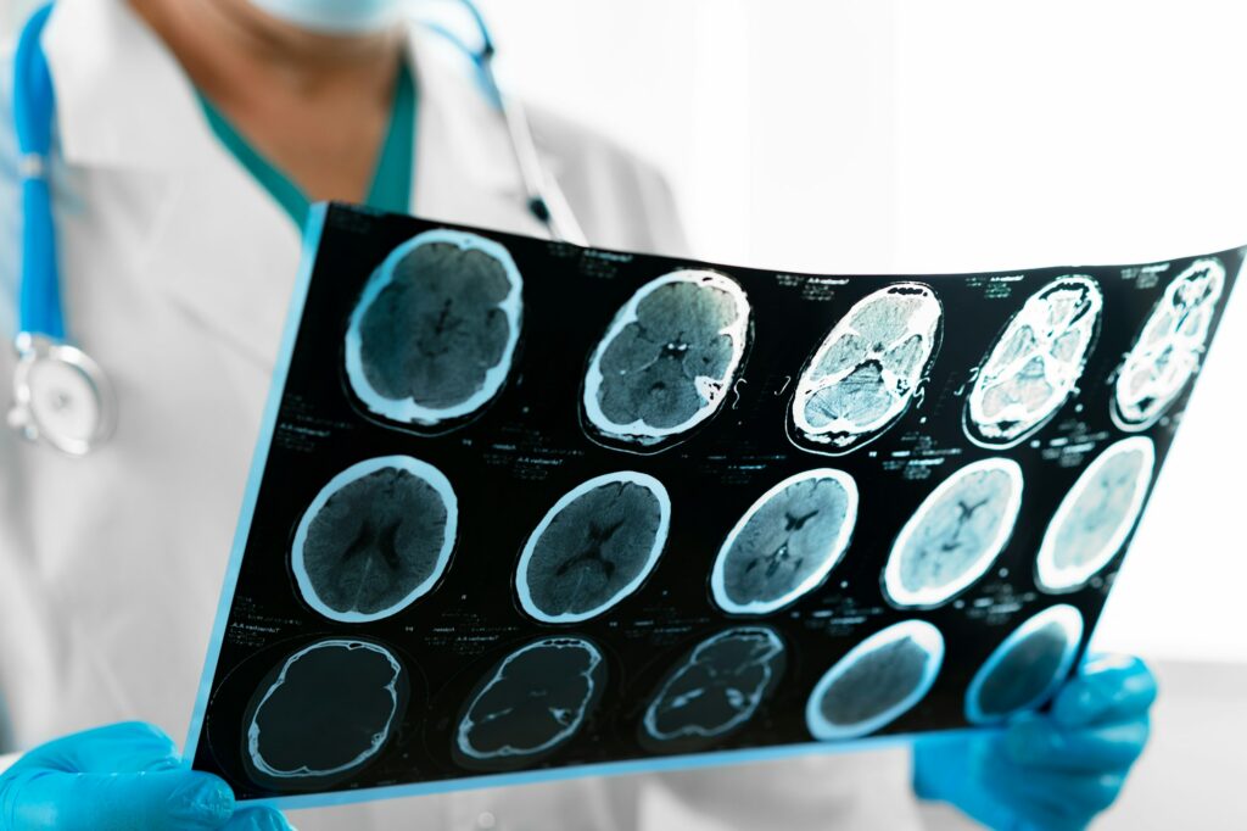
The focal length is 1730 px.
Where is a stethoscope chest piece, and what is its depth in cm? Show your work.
Location: (61, 397)
Edges: (18, 336), (95, 447)
Span in pixels = √((95 - 18)² + (447 - 336)²) = 135 px
True span ≈ 4.9 cm
Depth = focal length × true span / span in pixels = 1730 × 4.9 / 135 = 62.8 cm
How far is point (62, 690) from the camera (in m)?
0.646
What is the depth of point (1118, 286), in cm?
56.4
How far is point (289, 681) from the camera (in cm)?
51.9
